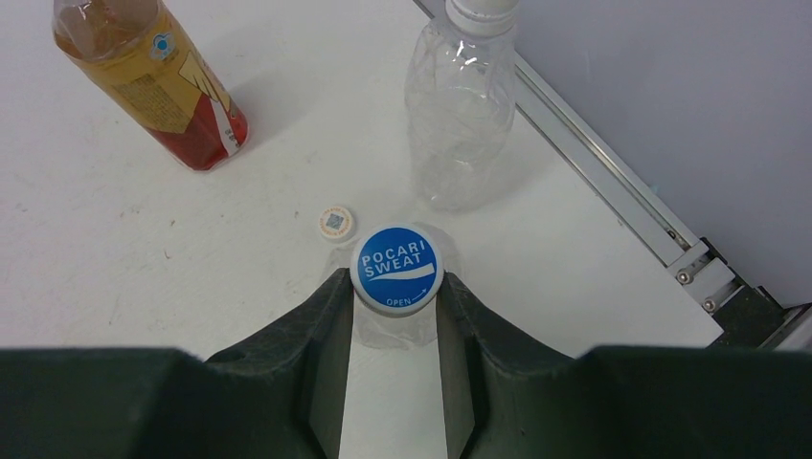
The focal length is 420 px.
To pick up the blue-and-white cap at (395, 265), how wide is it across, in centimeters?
2.8 cm, roughly.
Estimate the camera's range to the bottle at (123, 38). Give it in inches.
Estimated at 9.4 in.
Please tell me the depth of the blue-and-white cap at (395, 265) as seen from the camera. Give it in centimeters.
Depth: 12.6 cm.
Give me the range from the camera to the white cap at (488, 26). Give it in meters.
Approximately 0.175 m.
